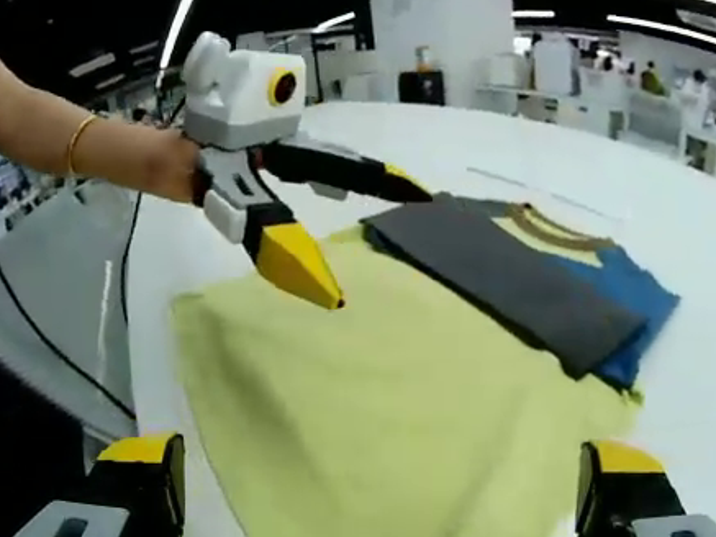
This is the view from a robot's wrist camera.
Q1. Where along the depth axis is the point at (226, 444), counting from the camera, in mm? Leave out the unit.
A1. 195

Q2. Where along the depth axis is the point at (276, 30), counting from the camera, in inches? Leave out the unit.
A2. 194.0

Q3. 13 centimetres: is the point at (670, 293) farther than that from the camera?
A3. Yep.

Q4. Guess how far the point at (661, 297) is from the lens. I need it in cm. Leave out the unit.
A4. 23.4

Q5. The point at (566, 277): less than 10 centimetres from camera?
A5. Nope.

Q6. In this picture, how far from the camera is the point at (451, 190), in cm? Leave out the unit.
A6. 49.5

